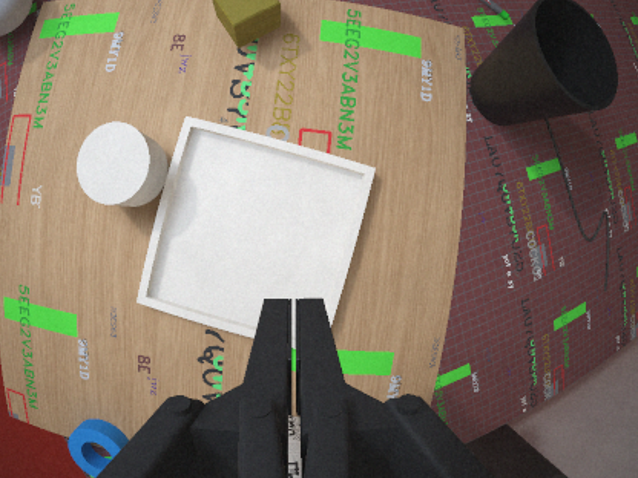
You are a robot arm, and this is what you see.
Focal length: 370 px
The surface at [95, 97] vs the cup @ [529, 80], which is nearer the lens? Tell me briefly. -> Closer: the cup @ [529, 80]
The surface at [347, 307] vs the cylinder @ [121, 166], which is nearer the lens? Tell me briefly. -> Closer: the cylinder @ [121, 166]
The block @ [246, 8] vs the surface at [344, 155], which is nearer the lens? Tell me briefly. -> Closer: the block @ [246, 8]
i need the depth for the tray @ [250, 227]
Tell me briefly. -> Approximately 26.6 cm.
